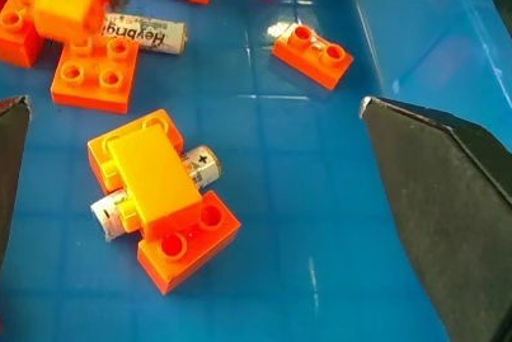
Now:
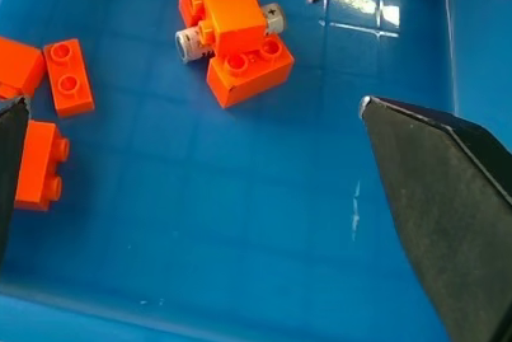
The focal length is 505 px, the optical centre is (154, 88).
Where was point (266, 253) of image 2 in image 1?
out of view
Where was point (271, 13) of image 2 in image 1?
[202, 161]
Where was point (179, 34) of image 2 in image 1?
[96, 208]
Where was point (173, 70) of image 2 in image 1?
[94, 251]
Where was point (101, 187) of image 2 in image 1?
out of view
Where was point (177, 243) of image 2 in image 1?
out of view
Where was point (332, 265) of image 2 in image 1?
out of view
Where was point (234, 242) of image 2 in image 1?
out of view
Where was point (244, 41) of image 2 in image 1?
[178, 220]
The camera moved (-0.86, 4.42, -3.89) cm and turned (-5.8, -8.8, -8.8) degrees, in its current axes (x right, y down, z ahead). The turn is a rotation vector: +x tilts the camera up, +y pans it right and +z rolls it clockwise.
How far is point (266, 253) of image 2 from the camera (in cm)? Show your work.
Same point in image 1: out of view, so can't triangulate
Depth ≈ 18.2 cm
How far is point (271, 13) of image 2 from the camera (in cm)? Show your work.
Same point in image 1: (202, 161)
Lens distortion: small
Without the rotation = (202, 161) rotated by (5.8, 8.8, 8.8) degrees = (273, 123)
Parallax in y = 123 − 13 = 110 px
Pixels from centre = 123 − 88 = 35 px
Depth = (focal length × move down − pixels from centre × move ahead) ÷ parallax = (505 × 4.42 − 35 × (-3.89)) ÷ 110 = (2232.1 − (-136.15)) ÷ 110 = 2368.25 ÷ 110 = 21.5 cm
